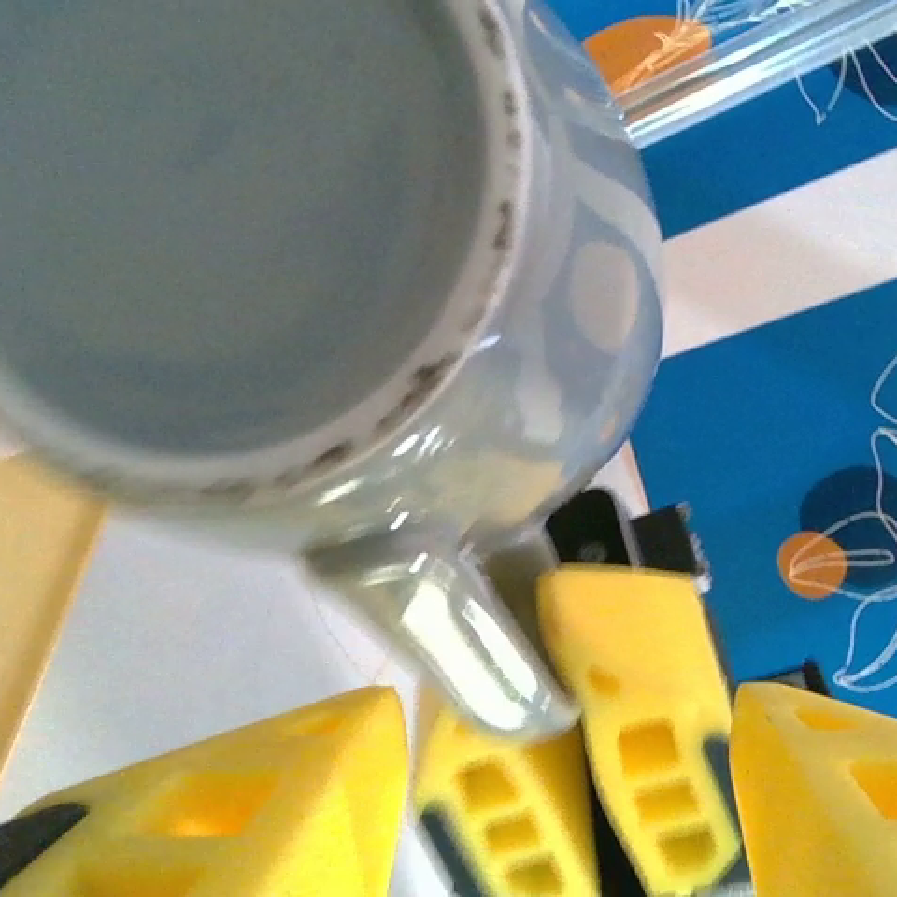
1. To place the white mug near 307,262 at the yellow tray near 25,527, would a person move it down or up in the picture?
down
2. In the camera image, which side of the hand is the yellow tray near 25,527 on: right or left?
left
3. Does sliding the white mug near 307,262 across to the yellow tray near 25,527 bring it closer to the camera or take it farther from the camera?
farther
